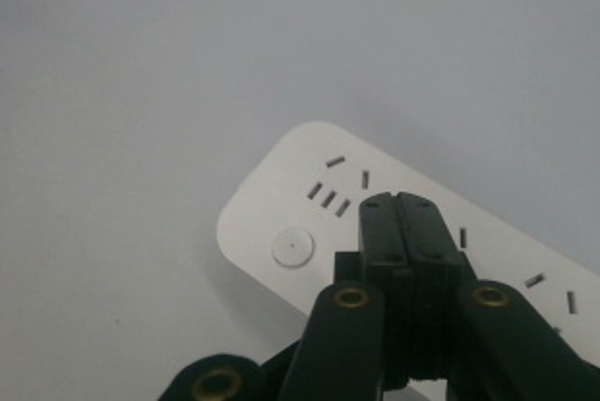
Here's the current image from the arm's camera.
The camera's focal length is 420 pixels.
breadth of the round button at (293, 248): 1.5 cm
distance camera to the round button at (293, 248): 14.9 cm
